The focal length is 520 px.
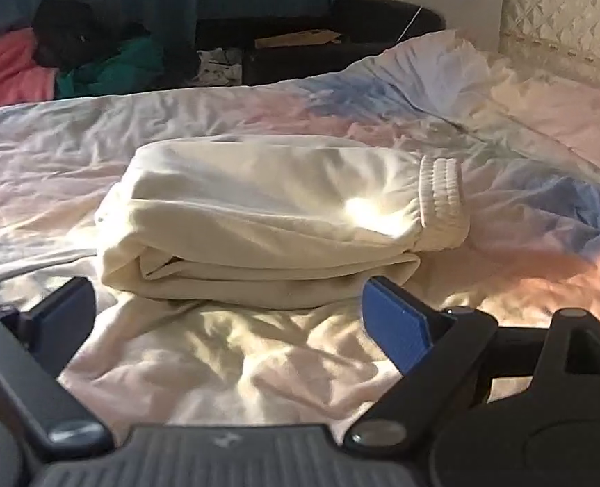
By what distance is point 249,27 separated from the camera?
1.653m

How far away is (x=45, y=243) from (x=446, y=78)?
0.746 meters

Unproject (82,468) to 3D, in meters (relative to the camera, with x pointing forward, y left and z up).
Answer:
(0.053, 0.024, -0.027)

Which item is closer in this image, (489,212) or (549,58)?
(489,212)

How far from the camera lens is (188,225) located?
336mm

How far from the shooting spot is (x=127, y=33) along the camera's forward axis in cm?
151.7

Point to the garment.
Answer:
[270,232]

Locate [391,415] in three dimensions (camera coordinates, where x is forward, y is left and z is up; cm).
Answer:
(6.7, -1.3, -2.3)

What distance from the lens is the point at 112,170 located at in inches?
25.60

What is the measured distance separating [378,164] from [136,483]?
466 millimetres

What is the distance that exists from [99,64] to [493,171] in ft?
3.883

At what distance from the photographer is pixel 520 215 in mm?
565

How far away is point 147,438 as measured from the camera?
0.059 meters

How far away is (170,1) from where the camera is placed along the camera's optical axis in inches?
59.62

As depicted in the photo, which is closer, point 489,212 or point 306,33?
point 489,212

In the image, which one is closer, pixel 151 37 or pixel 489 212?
pixel 489 212

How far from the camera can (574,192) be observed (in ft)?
1.987

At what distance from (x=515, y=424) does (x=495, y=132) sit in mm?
826
